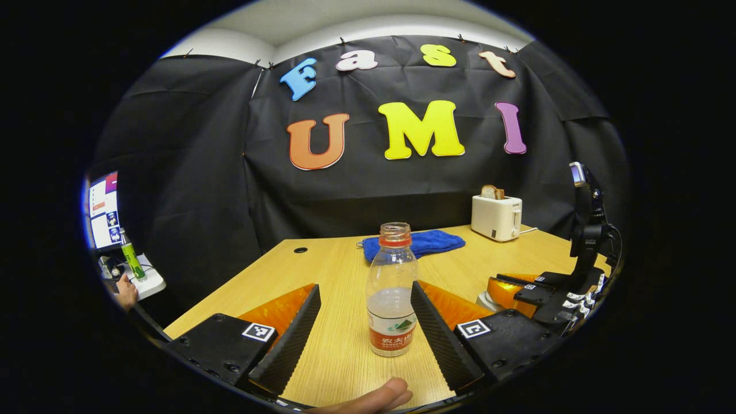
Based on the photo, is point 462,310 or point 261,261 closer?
point 462,310

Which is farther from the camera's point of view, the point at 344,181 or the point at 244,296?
the point at 344,181

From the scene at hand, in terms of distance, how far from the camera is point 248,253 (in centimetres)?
70.4

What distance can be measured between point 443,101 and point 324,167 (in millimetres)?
620

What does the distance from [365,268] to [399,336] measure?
309mm

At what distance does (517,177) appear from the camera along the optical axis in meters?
0.619

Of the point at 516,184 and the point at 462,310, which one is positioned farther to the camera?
the point at 516,184

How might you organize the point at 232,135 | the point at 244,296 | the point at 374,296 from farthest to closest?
1. the point at 232,135
2. the point at 244,296
3. the point at 374,296

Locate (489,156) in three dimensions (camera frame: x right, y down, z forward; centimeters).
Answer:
(51.9, -26.4, 62.0)

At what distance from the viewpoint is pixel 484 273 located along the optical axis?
0.334m

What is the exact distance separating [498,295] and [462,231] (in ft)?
1.709

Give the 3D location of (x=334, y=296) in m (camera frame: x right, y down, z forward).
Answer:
(-0.065, 0.197, 0.334)

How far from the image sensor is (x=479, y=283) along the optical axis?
0.302 meters

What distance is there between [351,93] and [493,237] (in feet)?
2.901

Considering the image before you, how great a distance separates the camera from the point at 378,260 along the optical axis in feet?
0.529

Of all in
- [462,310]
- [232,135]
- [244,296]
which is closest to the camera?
[462,310]

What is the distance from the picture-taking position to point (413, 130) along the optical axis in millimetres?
649

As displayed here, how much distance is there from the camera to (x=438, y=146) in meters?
0.647

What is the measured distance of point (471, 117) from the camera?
1.997ft

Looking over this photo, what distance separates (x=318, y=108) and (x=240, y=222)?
0.684 m

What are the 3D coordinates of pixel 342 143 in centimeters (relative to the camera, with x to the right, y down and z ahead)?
(-10.0, -31.5, 70.3)

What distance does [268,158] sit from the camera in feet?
2.373

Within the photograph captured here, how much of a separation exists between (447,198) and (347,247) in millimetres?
436
